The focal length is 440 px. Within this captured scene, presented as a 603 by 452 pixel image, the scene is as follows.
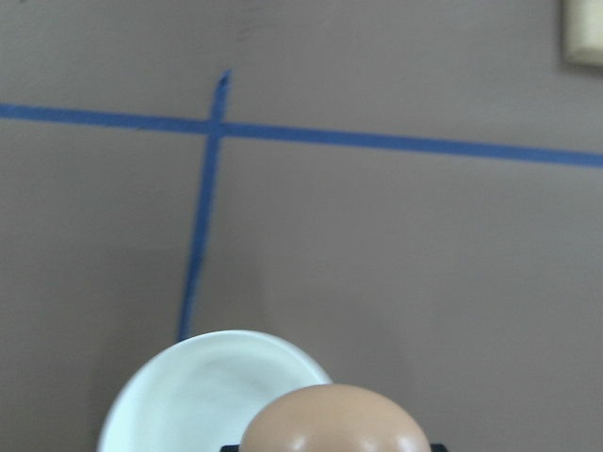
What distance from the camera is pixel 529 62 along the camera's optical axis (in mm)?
340

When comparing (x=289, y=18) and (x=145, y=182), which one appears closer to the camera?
(x=145, y=182)

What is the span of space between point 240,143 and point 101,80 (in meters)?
0.11

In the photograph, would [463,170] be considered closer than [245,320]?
No

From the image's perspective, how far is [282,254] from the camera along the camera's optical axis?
11.86 inches

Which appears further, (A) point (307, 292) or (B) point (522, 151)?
(B) point (522, 151)

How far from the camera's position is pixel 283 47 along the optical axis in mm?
329

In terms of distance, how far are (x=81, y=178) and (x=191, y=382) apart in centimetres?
15.6

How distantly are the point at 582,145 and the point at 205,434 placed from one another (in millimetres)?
338

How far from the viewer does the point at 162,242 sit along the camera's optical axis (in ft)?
0.97

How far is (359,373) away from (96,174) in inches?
8.79

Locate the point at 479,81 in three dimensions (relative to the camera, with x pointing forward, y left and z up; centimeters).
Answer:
(33.5, -13.6, 11.3)

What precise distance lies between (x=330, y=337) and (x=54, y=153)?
0.744ft

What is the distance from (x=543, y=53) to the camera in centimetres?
34.1

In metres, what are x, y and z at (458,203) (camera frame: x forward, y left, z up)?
(0.318, -0.114, 0.018)

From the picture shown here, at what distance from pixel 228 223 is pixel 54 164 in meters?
0.12

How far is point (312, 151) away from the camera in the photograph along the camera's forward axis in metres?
0.32

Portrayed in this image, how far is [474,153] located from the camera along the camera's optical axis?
325mm

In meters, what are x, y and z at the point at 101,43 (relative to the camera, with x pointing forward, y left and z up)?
(0.318, 0.146, 0.134)

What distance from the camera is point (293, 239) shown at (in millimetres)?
304

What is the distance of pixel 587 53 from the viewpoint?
0.33 m
